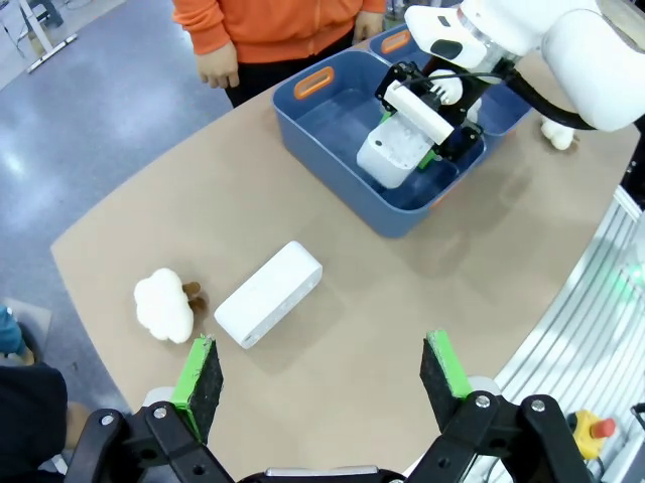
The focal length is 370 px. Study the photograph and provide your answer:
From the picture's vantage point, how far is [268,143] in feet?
1.888

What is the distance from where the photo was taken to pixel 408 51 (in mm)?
645

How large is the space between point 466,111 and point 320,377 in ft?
1.200

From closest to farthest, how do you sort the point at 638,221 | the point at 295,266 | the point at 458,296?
the point at 295,266 < the point at 458,296 < the point at 638,221

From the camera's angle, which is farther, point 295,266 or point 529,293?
point 529,293

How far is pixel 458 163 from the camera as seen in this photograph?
0.537 metres

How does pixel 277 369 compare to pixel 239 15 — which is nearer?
pixel 277 369

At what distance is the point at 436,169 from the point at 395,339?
10.88 inches

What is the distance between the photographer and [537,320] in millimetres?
470

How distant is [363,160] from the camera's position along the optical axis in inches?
18.20

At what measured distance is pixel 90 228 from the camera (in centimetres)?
51.0

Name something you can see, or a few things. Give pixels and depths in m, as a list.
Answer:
- basket (333, 132): 0.577 m

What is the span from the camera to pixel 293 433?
1.345 feet

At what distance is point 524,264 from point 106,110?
2.221 m

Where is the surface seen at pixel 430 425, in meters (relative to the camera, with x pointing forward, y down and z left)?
(0.416, 0.228, -0.139)

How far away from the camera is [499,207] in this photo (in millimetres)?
542

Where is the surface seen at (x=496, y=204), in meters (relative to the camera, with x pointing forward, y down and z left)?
(0.543, -0.068, -0.282)

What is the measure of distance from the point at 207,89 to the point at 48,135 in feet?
3.525
